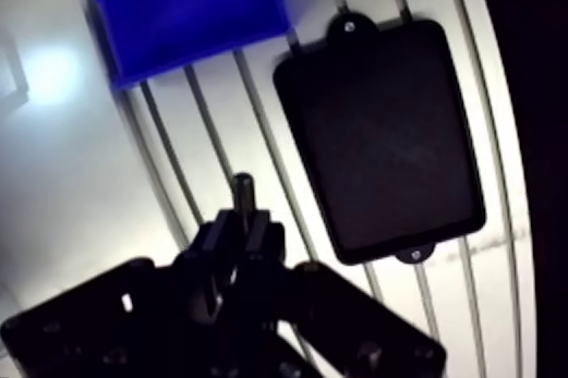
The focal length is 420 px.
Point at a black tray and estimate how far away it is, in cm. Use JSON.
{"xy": [377, 132], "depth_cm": 36.2}
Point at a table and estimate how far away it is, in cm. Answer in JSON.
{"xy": [44, 186], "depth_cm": 40.5}
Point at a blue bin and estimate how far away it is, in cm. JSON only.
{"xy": [186, 13], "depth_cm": 33.9}
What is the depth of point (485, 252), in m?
0.404
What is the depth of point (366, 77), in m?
0.345
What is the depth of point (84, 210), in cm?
41.1
